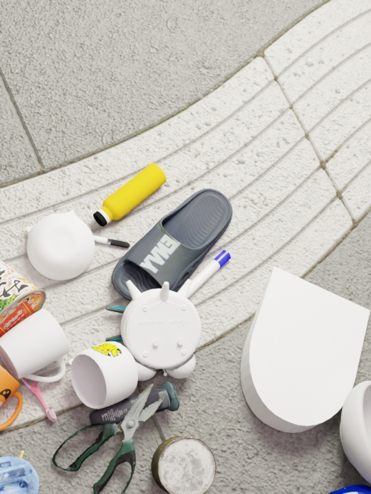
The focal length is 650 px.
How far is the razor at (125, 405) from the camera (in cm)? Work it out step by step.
Edges: (92, 425), (176, 392)
True size across the view ≈ 14.3 cm
Apparent size = √((176 - 92)² + (425 - 392)²) = 90 px
Depth = focal length · true size / apparent size = 650 · 14.3 / 90 = 103.3 cm
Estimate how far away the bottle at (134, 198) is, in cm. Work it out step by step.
Edges: (96, 222), (162, 169)
True size across the view ≈ 14.7 cm
Apparent size = √((162 - 96)² + (222 - 169)²) = 85 px
Depth = focal length · true size / apparent size = 650 · 14.7 / 85 = 112.4 cm
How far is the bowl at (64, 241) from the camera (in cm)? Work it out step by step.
Edges: (61, 212), (61, 280)
True size across the view ≈ 11.3 cm
Apparent size = 280 - 212 = 68 px
Depth = focal length · true size / apparent size = 650 · 11.3 / 68 = 108.0 cm
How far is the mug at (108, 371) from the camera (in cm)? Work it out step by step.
Edges: (70, 373), (138, 373)
True size across the view ≈ 10.7 cm
Apparent size = 138 - 70 = 68 px
Depth = focal length · true size / apparent size = 650 · 10.7 / 68 = 102.3 cm
